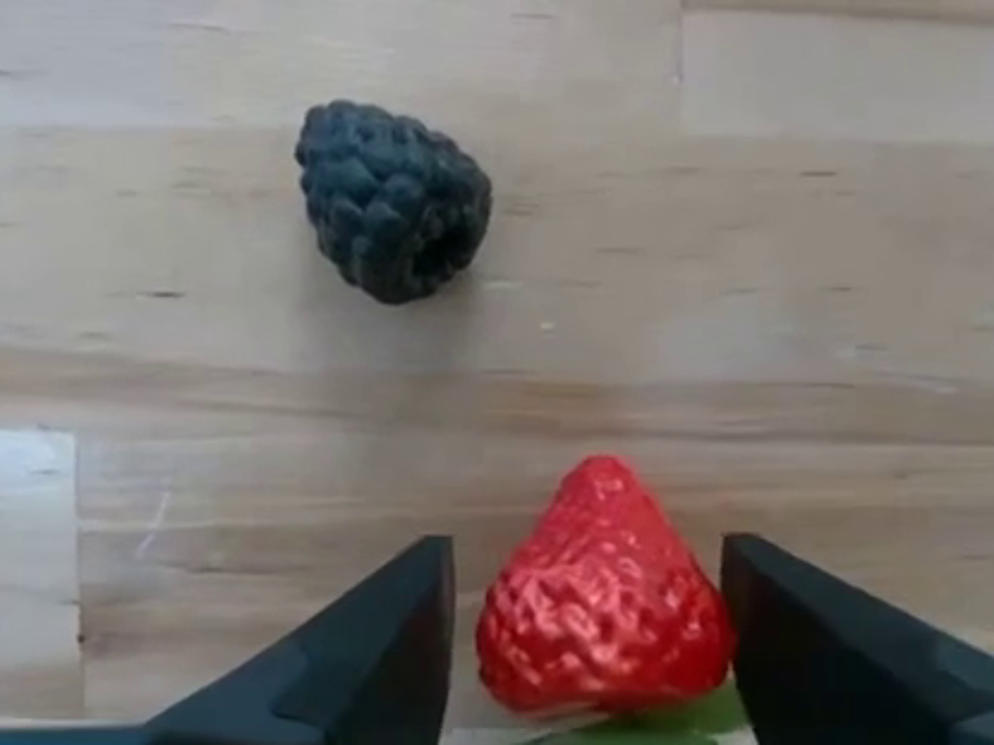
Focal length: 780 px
Q: If the dark blackberry and the red strawberry at (599, 595) were swept rightward together in the camera's view, which of the red strawberry at (599, 595) or the dark blackberry would be at the back, liable to be bumped from behind?
A: The dark blackberry.
Q: If I'm looking into the lens and want the red strawberry at (599, 595) moved next to the dark blackberry, do I move it to my right or left?
A: Right.
